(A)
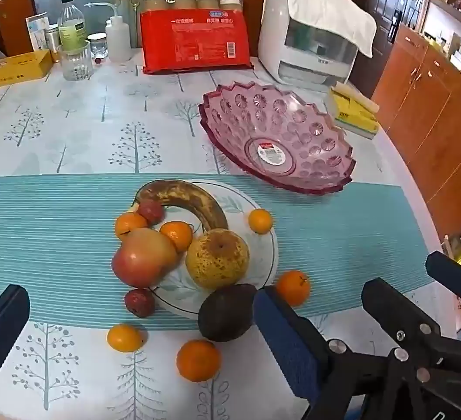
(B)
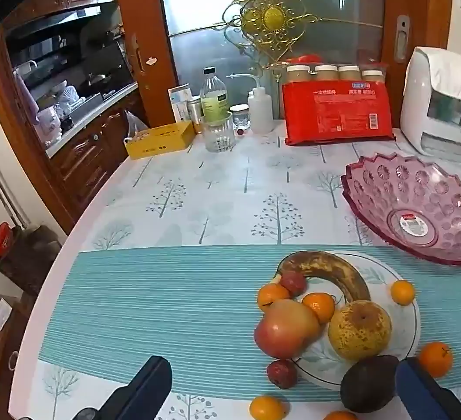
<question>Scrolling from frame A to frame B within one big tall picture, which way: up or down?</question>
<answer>Up</answer>
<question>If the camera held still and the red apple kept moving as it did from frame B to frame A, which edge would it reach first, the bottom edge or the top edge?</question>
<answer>The top edge</answer>
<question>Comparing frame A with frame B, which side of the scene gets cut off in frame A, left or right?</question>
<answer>Left</answer>
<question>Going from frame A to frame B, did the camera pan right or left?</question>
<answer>Left</answer>
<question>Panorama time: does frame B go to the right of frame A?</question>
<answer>No</answer>
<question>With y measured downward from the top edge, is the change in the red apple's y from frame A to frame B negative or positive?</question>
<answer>Positive</answer>
